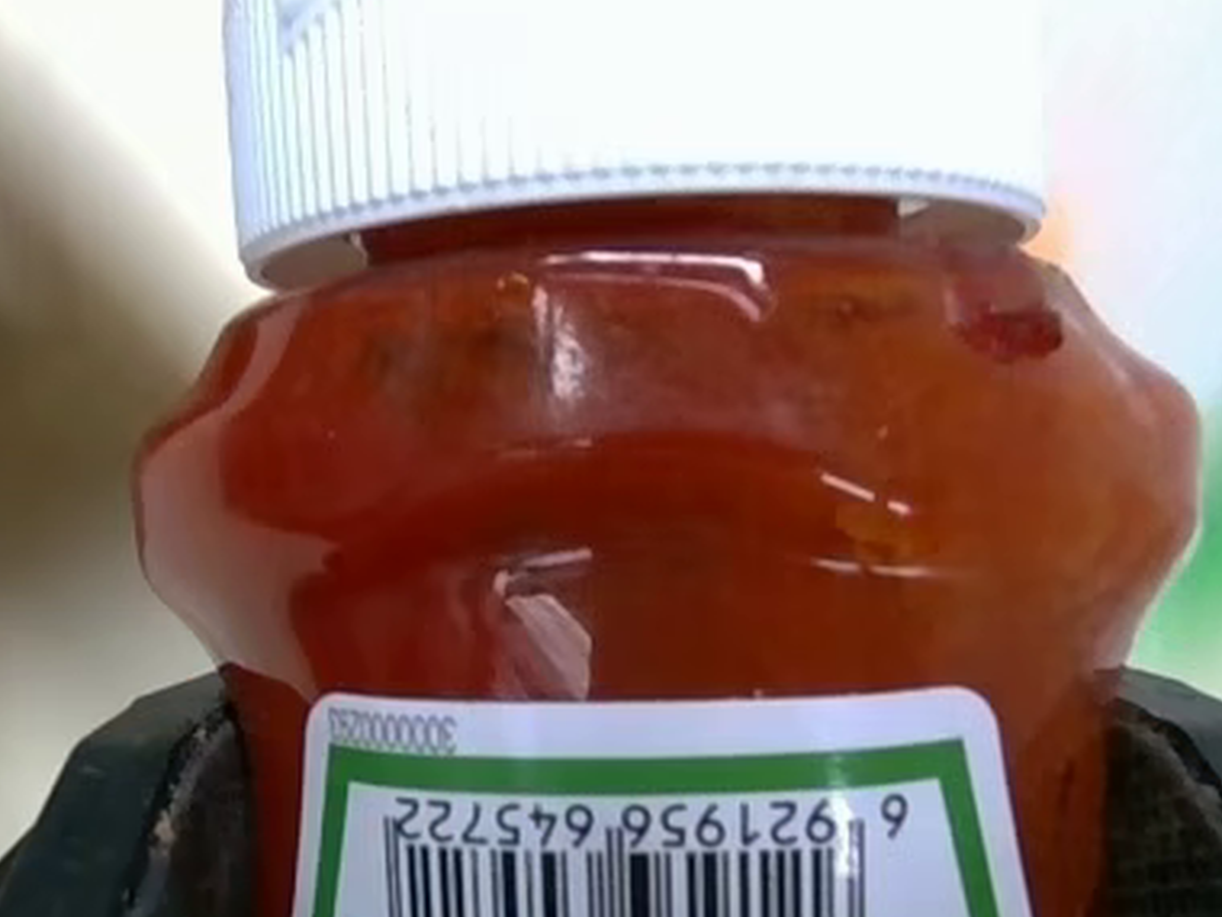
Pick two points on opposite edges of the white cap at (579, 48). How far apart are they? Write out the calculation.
Physical size ≈ 4.7 cm
Opposite edges: (223, 48), (1043, 48)
Size in the image = 1043 - 223 = 820 px
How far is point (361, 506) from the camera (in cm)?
6.7
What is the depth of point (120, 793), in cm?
7.3
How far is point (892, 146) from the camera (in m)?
0.065
